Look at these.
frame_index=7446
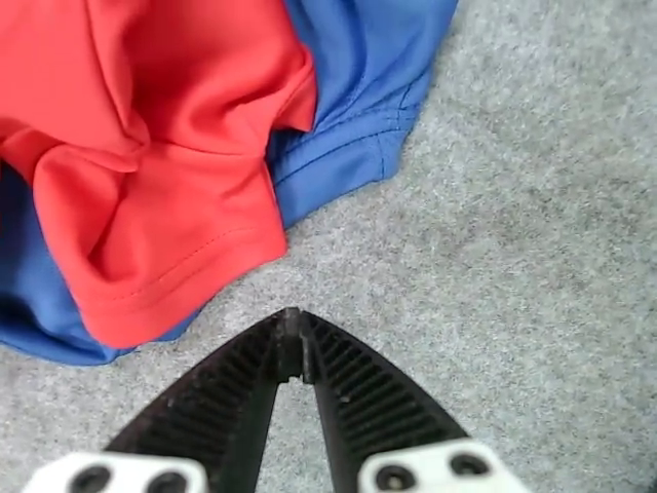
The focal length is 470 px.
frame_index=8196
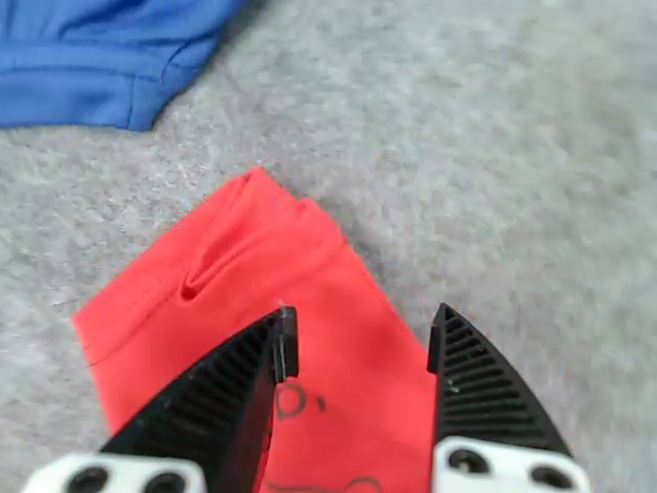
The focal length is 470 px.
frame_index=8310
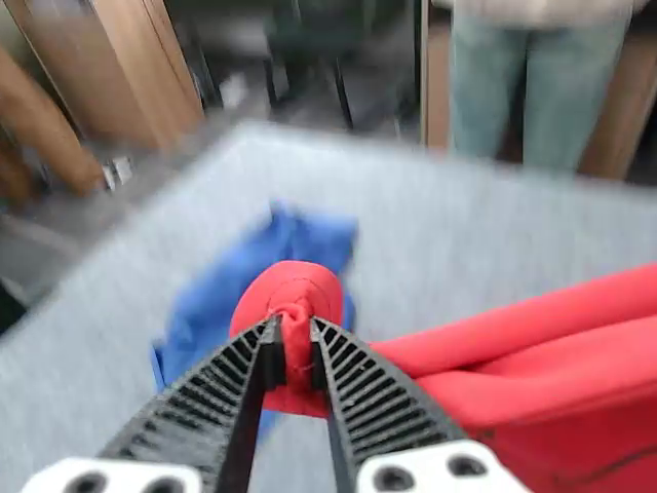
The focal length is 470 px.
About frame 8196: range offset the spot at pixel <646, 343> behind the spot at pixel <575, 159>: 29 millimeters.
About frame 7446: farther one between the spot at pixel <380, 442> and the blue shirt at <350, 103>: The blue shirt at <350, 103>.
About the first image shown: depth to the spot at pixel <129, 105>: 117 millimeters.
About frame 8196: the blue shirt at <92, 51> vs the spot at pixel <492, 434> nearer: The spot at pixel <492, 434>.
